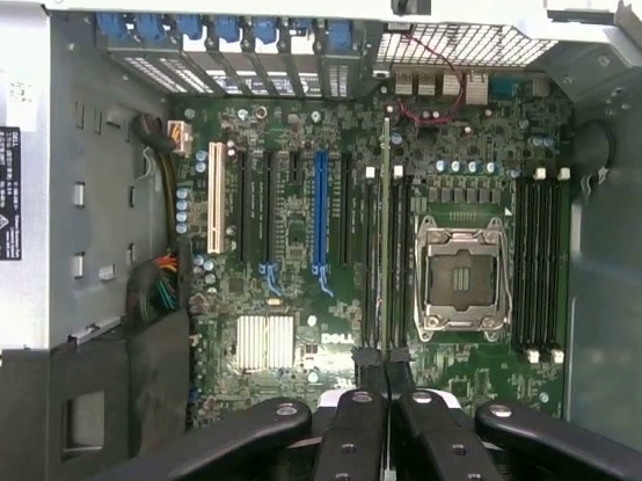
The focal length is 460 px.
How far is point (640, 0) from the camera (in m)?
0.230
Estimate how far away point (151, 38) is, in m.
0.249
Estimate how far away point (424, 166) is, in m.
0.373
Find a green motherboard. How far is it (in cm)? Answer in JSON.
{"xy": [311, 199], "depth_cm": 36.9}
